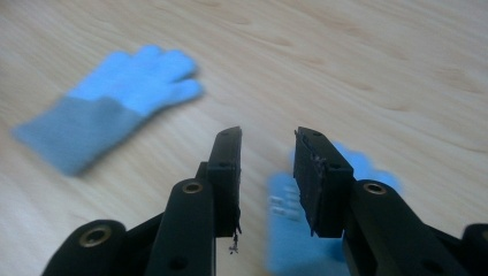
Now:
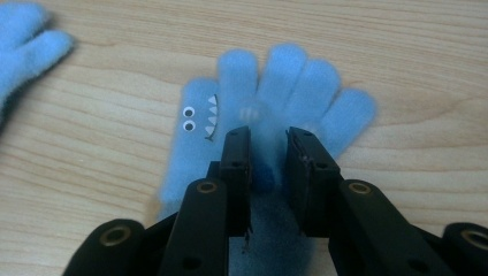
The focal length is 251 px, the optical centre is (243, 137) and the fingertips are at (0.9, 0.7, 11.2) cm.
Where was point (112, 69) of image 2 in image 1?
[217, 121]
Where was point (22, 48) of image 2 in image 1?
[174, 85]
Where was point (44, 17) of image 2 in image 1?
[193, 69]
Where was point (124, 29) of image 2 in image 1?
[237, 97]
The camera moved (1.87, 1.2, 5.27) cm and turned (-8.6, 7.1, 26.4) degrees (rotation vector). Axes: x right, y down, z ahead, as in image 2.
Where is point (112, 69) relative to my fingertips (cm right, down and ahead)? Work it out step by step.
Same point in image 1: (217, 121)
Lens distortion: small
Corrected for the turn = (217, 121) rotated by (8.6, -7.1, -26.4) degrees = (172, 104)
Parallax in x = 172 - 112 = 60 px
Pixels from centre = 172 - 243 = -71 px
Depth = (focal length · move right - pixels from centre · move ahead) / parallax = (251 · 1.87 - (-71) · 5.27) / 60 = (469.37 - (-374.17)) / 60 = 843.54 / 60 = 14.1 cm
Right of the camera = (x - centre x) · depth / focal length = (112 - 243) · 14.1 / 251 = -7.4 cm
Down from the camera = (y - centre y) · depth / focal length = (69 - 137) · 14.1 / 251 = -3.8 cm
Offset = (right, down, depth) - fingertips = (-7.4, -3.8, 14.1) - (0.9, 0.7, 11.2) = (-8.3, -4.5, 2.9) cm
Is that point where the fingertips would close? no
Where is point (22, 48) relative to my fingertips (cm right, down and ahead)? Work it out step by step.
Same point in image 1: (174, 85)
Lens distortion: small
Corrected for the turn = (174, 85) rotated by (8.6, -7.1, -26.4) degrees = (111, 89)
Parallax in x = 111 - 22 = 89 px
Pixels from centre = 111 - 243 = -132 px
Depth = (focal length · move right - pixels from centre · move ahead) / parallax = (251 · 1.87 - (-132) · 5.27) / 89 = (469.37 - (-695.64)) / 89 = 1165.01 / 89 = 13.1 cm
Right of the camera ≈ -11.7 cm
Down from the camera ≈ -4.6 cm
Offset = (right, down, depth) - fingertips = (-11.7, -4.6, 13.1) - (0.9, 0.7, 11.2) = (-12.6, -5.3, 1.9) cm
Is that point where the fingertips would close? no
